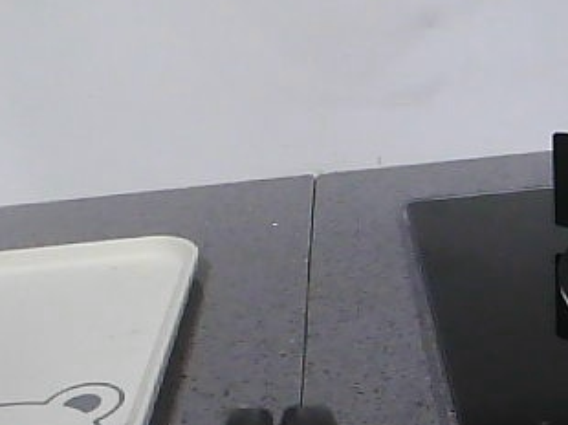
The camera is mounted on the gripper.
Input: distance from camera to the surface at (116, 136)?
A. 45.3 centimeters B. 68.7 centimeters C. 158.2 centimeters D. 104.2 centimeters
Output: B
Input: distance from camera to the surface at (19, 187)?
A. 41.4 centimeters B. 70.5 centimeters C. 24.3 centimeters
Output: B
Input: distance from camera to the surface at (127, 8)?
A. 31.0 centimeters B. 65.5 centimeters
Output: B
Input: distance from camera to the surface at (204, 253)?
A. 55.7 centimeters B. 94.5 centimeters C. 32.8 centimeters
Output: A
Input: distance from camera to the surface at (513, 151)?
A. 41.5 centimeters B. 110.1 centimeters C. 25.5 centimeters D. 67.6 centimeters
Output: D
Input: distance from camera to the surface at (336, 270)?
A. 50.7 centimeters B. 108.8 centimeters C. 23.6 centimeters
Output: A
